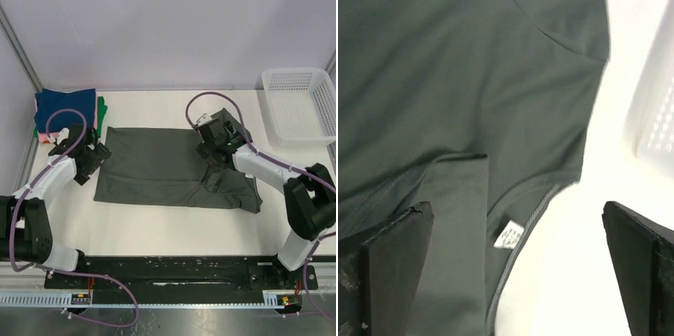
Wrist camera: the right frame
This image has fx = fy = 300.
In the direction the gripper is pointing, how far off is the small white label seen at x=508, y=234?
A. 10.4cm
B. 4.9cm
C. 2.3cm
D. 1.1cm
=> B. 4.9cm
